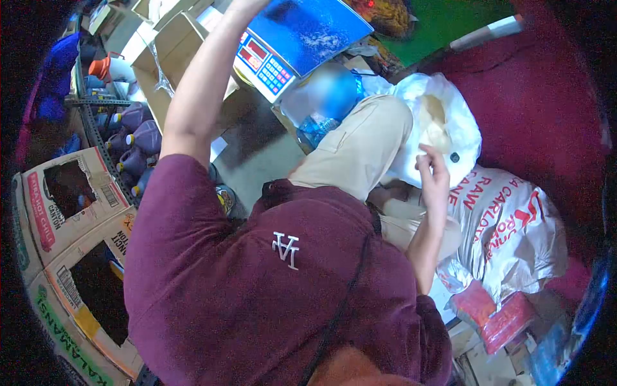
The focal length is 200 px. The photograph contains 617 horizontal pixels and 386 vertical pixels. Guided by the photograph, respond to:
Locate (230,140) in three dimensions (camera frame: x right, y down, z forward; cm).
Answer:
(-38.5, -26.2, 79.7)

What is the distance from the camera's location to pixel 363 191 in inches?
18.27

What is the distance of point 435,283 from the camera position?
1179 mm

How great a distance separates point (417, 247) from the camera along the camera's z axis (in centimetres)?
36.1

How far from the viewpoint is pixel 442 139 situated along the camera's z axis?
58.4 cm

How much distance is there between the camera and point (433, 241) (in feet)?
1.081

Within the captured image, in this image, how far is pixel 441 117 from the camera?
588mm

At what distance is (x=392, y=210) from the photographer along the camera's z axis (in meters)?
0.701

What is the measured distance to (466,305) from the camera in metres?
0.990

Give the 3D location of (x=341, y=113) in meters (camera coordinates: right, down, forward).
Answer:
(0.079, -0.271, 0.583)

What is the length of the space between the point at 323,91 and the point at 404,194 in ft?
1.641

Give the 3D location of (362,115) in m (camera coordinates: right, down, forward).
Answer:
(0.101, -0.182, 0.397)

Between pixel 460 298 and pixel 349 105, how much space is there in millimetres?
1521

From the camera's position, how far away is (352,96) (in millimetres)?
562
